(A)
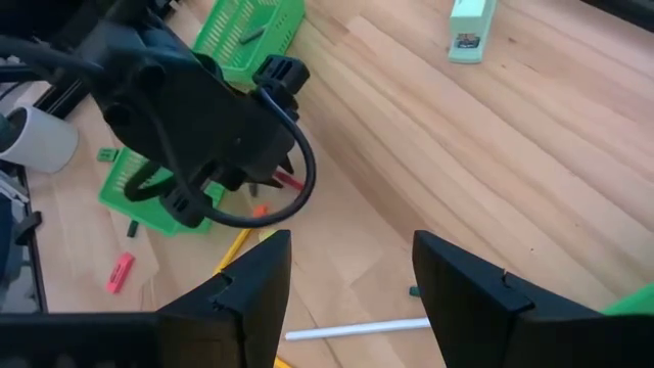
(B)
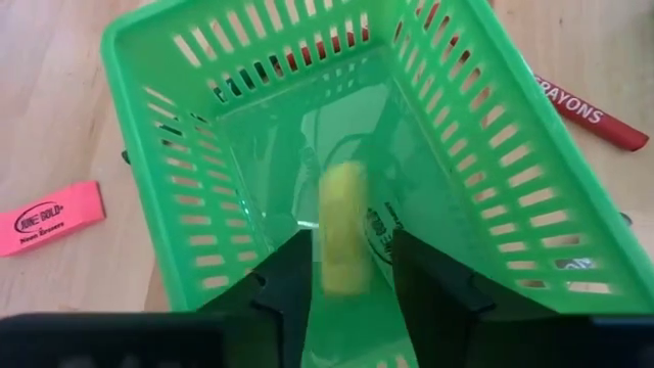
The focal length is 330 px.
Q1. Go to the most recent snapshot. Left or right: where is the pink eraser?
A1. Left

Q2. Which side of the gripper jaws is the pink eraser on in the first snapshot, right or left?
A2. Left

